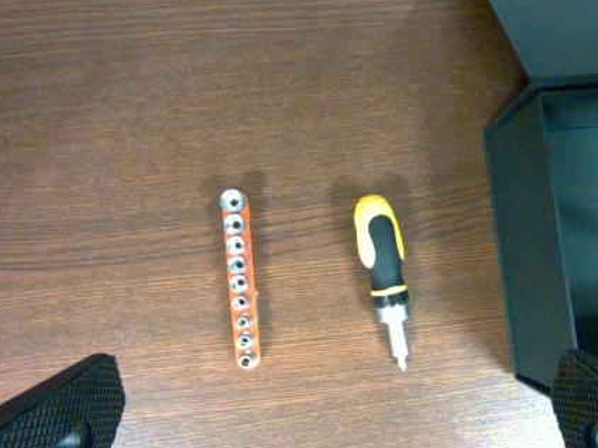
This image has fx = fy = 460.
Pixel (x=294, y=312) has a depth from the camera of 32 cm.
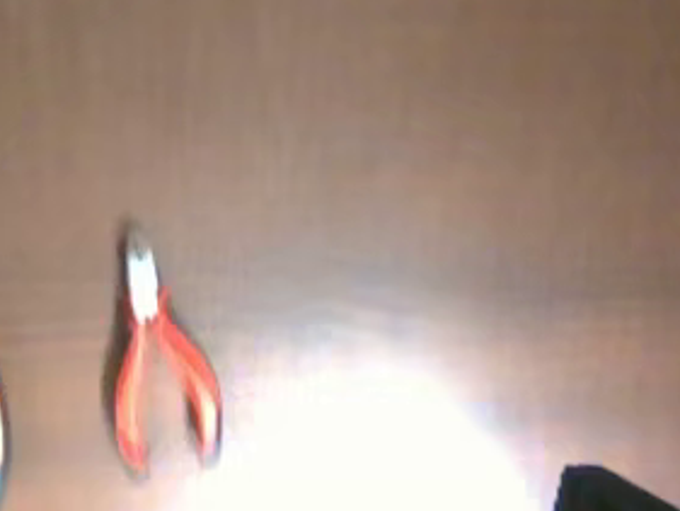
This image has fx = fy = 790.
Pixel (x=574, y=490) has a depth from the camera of 10 cm.
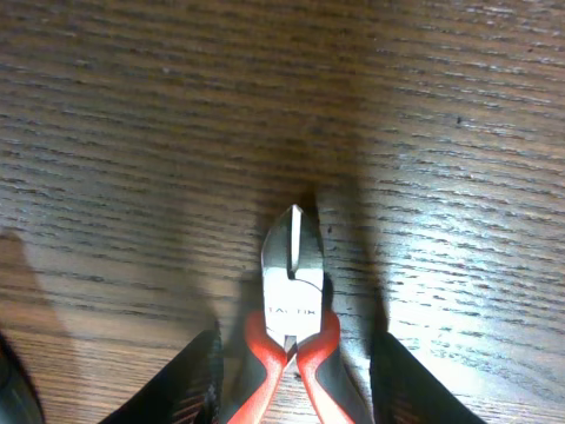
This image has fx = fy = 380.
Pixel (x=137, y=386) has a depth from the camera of 11 cm.
